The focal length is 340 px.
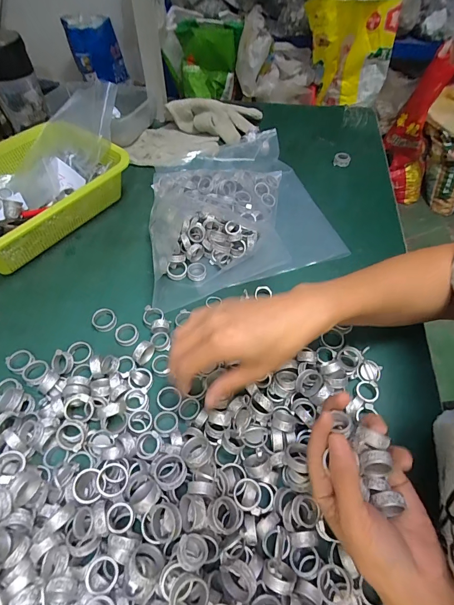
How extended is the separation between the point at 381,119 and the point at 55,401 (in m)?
1.747

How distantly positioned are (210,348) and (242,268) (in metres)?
0.228

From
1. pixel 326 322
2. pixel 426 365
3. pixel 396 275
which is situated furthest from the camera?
pixel 426 365

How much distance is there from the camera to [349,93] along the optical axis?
1.484 meters

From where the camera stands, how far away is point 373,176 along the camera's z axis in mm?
604

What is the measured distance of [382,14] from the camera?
1.226 metres

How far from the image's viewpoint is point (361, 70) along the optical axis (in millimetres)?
1348

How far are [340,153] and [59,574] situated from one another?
2.232ft

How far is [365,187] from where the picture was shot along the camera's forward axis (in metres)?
0.591

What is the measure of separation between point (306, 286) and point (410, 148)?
5.407 feet

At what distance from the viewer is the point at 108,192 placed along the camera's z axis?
52.6cm

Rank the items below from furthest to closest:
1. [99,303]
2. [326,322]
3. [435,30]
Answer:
[435,30] → [99,303] → [326,322]

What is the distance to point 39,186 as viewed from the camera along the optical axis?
1.710 feet

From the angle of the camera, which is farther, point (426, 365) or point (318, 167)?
point (318, 167)

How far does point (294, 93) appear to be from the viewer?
147.4cm

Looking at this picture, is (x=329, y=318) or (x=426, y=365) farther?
(x=426, y=365)

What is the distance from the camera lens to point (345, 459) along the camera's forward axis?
236 mm

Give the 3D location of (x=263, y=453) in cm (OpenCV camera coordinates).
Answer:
(3.4, 14.0, 31.8)

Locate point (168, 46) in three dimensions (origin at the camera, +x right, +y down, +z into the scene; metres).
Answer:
(-0.267, -1.176, 1.575)

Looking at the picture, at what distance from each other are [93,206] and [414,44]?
1.660m

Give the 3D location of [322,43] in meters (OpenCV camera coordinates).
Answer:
(0.406, -1.102, 1.460)

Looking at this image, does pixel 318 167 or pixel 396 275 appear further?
pixel 318 167

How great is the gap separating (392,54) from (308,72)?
15.30 inches
